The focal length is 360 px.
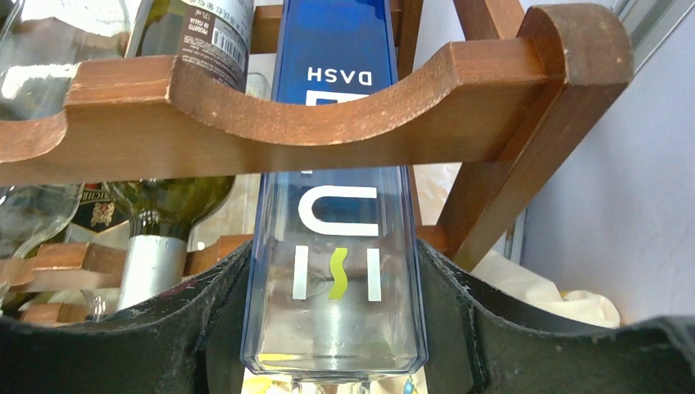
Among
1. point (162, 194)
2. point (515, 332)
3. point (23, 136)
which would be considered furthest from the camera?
point (162, 194)

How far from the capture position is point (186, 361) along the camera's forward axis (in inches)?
2.91

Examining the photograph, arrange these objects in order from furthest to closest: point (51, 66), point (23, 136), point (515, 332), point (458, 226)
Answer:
point (51, 66) > point (458, 226) > point (23, 136) > point (515, 332)

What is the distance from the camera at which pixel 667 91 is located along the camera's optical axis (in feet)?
0.760

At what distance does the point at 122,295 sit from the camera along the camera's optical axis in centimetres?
17.3

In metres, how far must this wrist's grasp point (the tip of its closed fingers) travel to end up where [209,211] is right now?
0.096

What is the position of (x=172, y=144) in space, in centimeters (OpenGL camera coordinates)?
(-5.1, 1.6, -10.3)

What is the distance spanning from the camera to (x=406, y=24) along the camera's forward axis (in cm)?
28.7

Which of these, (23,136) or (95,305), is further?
(95,305)

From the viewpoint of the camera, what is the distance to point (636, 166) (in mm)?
244

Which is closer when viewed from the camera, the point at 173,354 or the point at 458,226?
the point at 173,354

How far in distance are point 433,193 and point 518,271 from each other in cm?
13.7

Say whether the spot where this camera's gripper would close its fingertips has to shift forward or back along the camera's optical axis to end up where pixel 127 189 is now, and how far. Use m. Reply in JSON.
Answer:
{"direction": "forward", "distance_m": 0.039}

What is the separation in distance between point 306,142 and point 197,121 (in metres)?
0.031

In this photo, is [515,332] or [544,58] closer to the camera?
[515,332]

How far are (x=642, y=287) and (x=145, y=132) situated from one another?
26.2 centimetres

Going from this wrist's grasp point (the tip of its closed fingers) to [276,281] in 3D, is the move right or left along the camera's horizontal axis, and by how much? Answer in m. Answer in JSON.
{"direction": "left", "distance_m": 0.019}

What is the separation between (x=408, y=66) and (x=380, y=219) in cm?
23.3

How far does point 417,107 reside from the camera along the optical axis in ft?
0.317

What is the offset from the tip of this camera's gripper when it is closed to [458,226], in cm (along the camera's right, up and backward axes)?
(5.4, 0.8, -1.2)

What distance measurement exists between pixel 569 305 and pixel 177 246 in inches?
8.44

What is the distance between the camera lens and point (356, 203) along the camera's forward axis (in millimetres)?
130

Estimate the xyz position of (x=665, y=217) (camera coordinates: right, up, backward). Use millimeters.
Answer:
(185, -10, -204)

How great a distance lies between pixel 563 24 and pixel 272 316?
0.110 meters

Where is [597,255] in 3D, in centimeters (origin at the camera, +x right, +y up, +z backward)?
(18.4, -4.1, -25.9)

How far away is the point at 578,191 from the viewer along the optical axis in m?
0.315

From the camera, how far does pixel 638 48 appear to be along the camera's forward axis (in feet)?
0.819
